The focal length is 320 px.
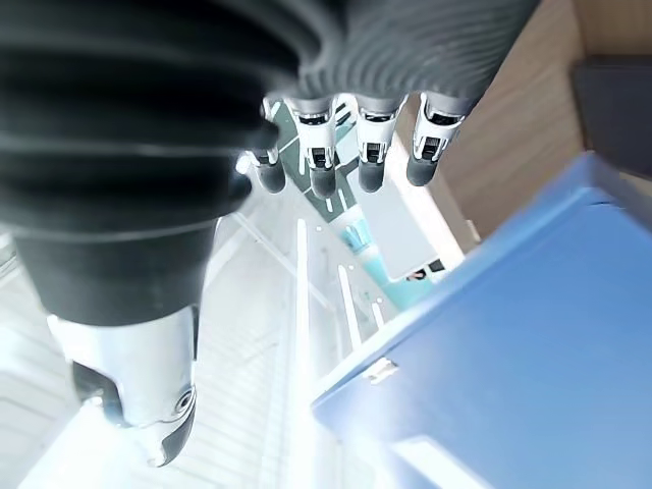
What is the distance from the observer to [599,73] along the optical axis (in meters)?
0.492

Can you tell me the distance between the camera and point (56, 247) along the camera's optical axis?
0.047 meters

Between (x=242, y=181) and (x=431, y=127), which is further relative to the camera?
(x=431, y=127)

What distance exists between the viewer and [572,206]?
0.587 feet

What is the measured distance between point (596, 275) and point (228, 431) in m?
1.907

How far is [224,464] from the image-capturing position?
162.2 cm

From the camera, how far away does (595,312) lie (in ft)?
0.664

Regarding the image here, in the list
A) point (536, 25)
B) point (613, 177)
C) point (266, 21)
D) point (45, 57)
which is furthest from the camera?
point (536, 25)

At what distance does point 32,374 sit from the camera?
133.5cm

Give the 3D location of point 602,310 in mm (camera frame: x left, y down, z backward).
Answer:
(-182, 31, -200)

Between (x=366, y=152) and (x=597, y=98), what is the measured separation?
575 mm

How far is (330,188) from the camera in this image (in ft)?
0.657

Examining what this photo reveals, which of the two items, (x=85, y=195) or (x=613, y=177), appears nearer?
(x=85, y=195)

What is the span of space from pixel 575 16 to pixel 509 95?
0.147 meters

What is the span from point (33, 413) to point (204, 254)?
1718 mm

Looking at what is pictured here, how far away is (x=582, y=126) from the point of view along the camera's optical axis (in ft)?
1.982

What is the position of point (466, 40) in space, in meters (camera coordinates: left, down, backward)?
(-0.039, -0.056, -0.082)

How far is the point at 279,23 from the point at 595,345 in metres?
0.268

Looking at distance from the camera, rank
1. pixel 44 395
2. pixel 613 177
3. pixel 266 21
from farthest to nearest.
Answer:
pixel 44 395 → pixel 613 177 → pixel 266 21

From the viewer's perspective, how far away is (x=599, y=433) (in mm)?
243

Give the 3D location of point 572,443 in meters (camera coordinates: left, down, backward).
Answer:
(-0.214, 0.151, -0.261)

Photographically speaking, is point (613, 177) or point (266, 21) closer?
point (266, 21)

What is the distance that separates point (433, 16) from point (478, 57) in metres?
0.030
